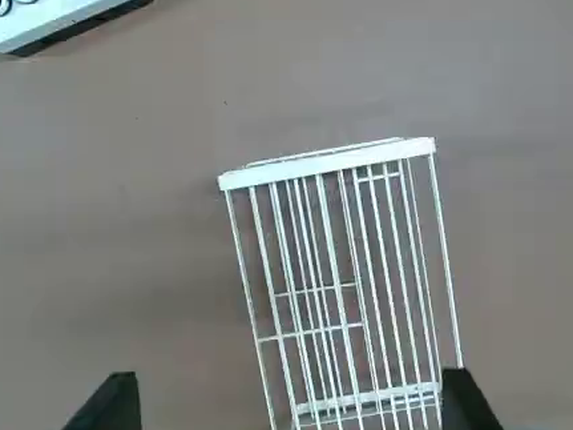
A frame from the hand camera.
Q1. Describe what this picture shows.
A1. A white wire rack lies on a plain brownish surface near two dark gripper fingertips, with part of a pale object with a dark edge in the top left corner.

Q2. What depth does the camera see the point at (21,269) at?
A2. 63.2 centimetres

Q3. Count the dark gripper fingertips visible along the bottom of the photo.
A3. Two fingertips

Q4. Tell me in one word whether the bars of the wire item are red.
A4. White

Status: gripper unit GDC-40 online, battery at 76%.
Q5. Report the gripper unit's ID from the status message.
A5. GDC-40

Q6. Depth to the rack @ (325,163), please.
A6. 41.8 centimetres

